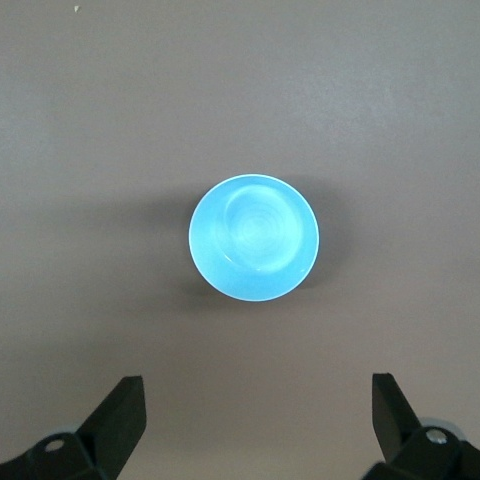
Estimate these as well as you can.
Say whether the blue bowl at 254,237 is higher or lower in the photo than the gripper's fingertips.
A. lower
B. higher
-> B
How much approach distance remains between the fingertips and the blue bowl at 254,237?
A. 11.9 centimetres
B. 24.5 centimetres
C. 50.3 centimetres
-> B
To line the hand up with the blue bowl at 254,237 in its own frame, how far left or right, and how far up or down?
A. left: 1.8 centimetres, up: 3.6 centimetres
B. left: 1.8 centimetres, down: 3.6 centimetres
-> A
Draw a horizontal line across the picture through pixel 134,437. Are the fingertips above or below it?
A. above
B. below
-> A
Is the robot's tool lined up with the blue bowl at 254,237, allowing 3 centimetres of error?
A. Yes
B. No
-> B
